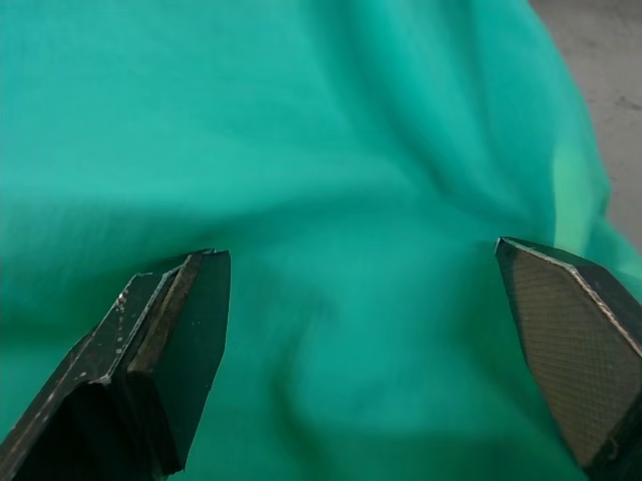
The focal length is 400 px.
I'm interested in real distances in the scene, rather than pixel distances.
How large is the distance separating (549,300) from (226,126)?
8.3cm

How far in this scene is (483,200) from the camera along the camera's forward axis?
0.100m

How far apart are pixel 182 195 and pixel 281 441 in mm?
60

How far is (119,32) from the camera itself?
0.340 ft

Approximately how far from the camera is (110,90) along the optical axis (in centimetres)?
9.9

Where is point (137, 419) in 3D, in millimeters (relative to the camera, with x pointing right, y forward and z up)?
(-28, 60, -28)

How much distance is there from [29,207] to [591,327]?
0.347 feet

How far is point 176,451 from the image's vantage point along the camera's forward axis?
6.4cm

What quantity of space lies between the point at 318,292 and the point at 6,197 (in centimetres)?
6.8

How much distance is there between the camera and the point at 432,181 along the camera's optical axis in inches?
4.01

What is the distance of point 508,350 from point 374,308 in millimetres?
33

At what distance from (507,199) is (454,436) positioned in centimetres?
5.8

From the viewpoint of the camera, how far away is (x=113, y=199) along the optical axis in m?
0.080

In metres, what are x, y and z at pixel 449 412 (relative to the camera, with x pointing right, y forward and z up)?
(0.029, 0.090, -0.040)

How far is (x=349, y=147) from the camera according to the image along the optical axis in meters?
0.102

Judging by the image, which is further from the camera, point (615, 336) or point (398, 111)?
point (398, 111)

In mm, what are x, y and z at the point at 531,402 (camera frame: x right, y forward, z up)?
(47, 87, -37)

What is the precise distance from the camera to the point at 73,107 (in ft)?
0.310

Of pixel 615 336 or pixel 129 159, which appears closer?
pixel 615 336

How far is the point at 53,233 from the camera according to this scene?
7.6cm
